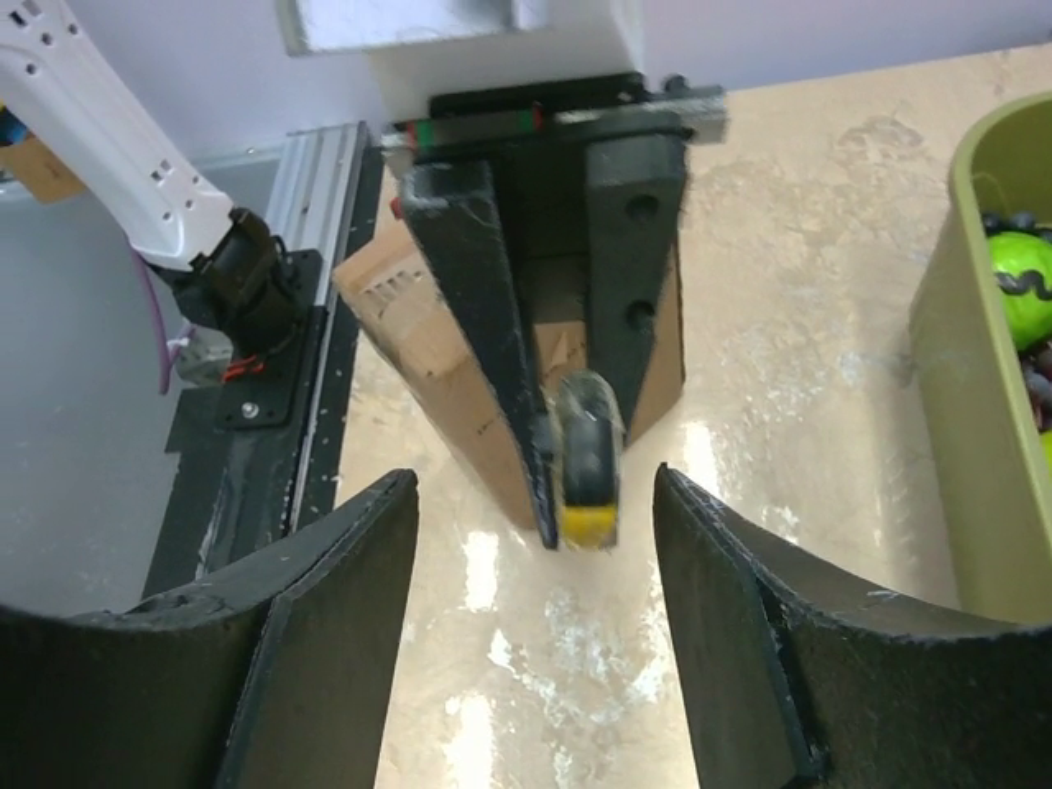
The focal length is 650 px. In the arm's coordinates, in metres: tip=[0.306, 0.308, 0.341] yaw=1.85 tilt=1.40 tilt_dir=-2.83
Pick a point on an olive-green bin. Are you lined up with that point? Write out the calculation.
Olive-green bin: at (995, 480)
Going straight down, the gripper lands at: (615, 675)
Error right in the image ≈ 0.206 m
Error up in the image ≈ 0.071 m
Image right, in the arm's axes = (cos(yaw), sin(yaw)) = (cos(1.85), sin(1.85)) = (-0.276, 0.961)
Image up, in the arm's axes = (-sin(yaw), cos(yaw)) = (-0.961, -0.276)
Move = error right × image right + error up × image up = 0.206 × (-0.276, 0.961) + 0.071 × (-0.961, -0.276) = (-0.125, 0.178) m
New position = tip + move = (0.306, 0.308) + (-0.125, 0.178) = (0.181, 0.486) m
Length of the move = √((-0.125)² + 0.178²) = 0.218 m
Lined up (within 0.02 m)? 0.218 ≥ 0.02, so no
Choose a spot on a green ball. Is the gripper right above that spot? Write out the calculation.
Green ball: at (1021, 255)
Going straight down, the gripper lands at: (615, 675)
Error right in the image ≈ 0.274 m
Error up in the image ≈ 0.223 m
Image right, in the arm's axes = (cos(yaw), sin(yaw)) = (cos(1.85), sin(1.85)) = (-0.276, 0.961)
Image up, in the arm's axes = (-sin(yaw), cos(yaw)) = (-0.961, -0.276)
Move = error right × image right + error up × image up = 0.274 × (-0.276, 0.961) + 0.223 × (-0.961, -0.276) = (-0.290, 0.202) m
New position = tip + move = (0.306, 0.308) + (-0.290, 0.202) = (0.016, 0.510) m
Length of the move = √((-0.290)² + 0.202²) = 0.353 m
Lined up (within 0.02 m)? 0.353 ≥ 0.02, so no
